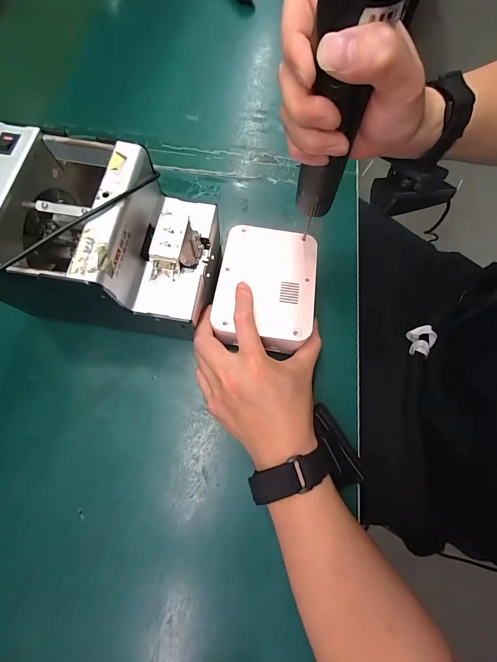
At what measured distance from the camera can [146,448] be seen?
1.114ft

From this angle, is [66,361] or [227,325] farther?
[66,361]

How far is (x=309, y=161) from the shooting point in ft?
0.687

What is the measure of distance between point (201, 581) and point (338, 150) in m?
0.367

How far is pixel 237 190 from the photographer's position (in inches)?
15.81

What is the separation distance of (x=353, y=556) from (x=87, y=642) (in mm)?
231

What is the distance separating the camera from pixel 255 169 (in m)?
0.412

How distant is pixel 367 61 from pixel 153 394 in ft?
1.067

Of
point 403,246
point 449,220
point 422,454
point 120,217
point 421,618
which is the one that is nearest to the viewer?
point 120,217

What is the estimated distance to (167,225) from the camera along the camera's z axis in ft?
0.913

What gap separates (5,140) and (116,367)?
22.1cm

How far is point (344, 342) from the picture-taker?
363 mm

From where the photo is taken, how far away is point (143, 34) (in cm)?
54.0

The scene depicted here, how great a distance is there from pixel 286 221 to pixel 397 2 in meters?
0.271

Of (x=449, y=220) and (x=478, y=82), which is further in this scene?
(x=449, y=220)

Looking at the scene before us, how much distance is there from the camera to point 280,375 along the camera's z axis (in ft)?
0.930

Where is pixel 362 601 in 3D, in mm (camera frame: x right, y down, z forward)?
(80, 184, 247)

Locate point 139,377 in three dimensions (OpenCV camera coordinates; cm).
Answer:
(-11.5, 4.4, 35.1)

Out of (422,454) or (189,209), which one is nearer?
(189,209)

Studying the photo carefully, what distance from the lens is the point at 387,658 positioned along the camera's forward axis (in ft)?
0.762

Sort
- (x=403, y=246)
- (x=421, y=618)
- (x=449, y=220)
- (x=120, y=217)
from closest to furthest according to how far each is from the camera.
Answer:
(x=120, y=217), (x=421, y=618), (x=403, y=246), (x=449, y=220)

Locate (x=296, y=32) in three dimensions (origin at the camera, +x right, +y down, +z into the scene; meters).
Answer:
(0.026, -0.162, 0.151)

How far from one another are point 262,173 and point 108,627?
491mm
